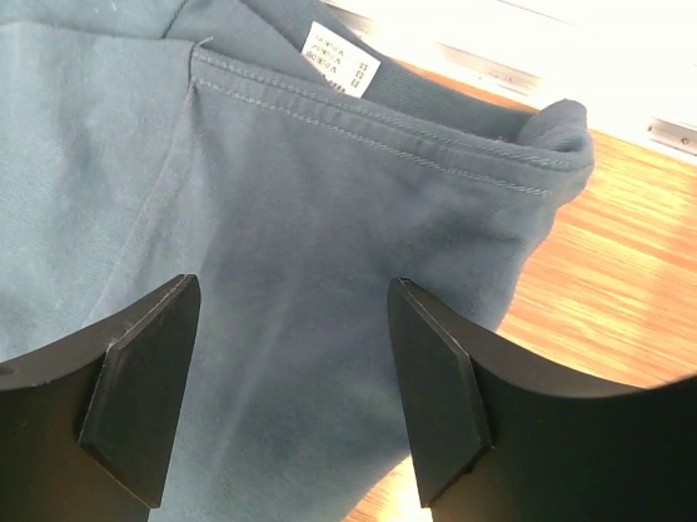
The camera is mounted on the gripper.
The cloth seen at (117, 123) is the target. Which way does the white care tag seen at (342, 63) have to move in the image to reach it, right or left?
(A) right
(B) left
(B)
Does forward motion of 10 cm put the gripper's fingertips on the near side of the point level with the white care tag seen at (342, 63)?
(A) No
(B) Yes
(A)
